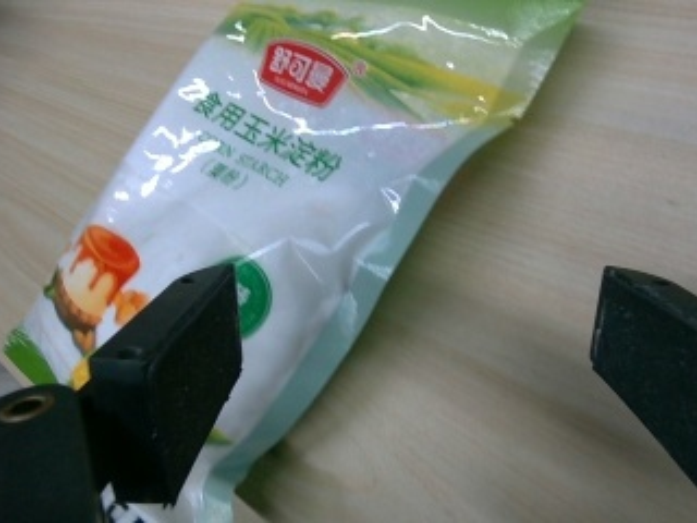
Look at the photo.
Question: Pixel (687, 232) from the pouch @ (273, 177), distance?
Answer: 124 mm.

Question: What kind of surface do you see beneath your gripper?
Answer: It is a light brown surface with a wood-grain pattern.

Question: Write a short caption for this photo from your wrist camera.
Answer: A bag of corn starch lies on a wood-grain surface, partly behind one of the black gripper fingers.

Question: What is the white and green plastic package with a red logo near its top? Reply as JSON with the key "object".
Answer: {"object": "bag of corn starch"}

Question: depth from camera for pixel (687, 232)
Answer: 122 mm.

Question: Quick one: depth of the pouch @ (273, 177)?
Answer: 161 mm.

